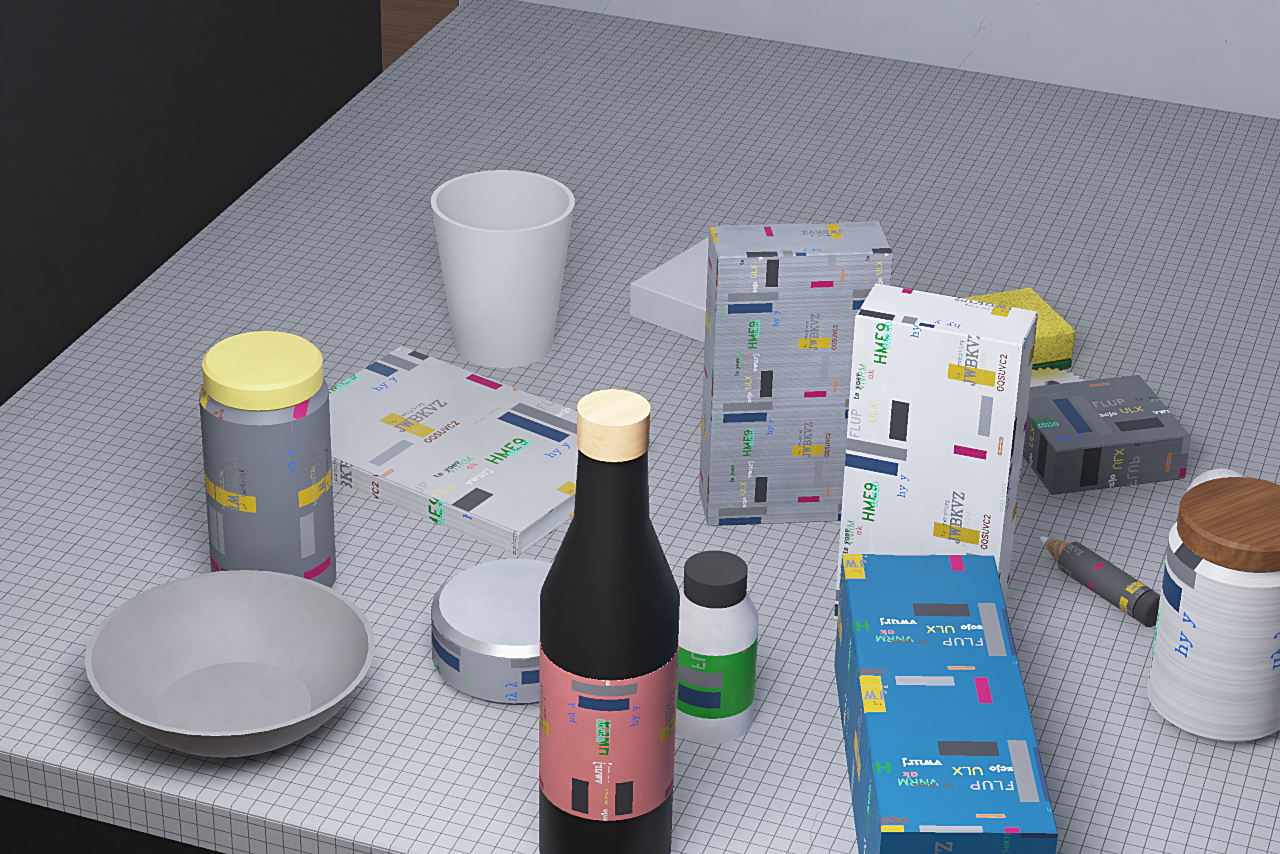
**Question:** The can at column 491, row 630 is how far from the camera, in feet? Reply in plain English.
**Answer:** Estimated at 4.3 ft.

**Question:** which is nearer, the point at column 345, row 496 or the point at column 950, row 696
Reply in plain English.
**Answer:** The point at column 950, row 696, it seems.

**Question:** At what distance from the camera does the box at column 935, row 427 appear, in feet? Reply in plain English.
**Answer:** 4.3 ft.

**Question:** What depth does the camera see the jar at column 268, row 456 at, in feet? Reply in plain English.
**Answer:** About 4.4 ft from the camera.

**Question:** I want to know how far the jar at column 268, row 456 is from the can at column 491, row 630. (in feet) Reply in plain English.
**Answer:** Close to 0.5 ft.

**Question:** Work out how far the point at column 862, row 614 is from the camera's viewpoint. (in feet) Reply in plain English.
**Answer:** About 4.2 ft.

**Question:** What's the distance from my viewpoint to the point at column 840, row 342, in feet? Reply in plain English.
**Answer:** The depth is 4.7 ft.

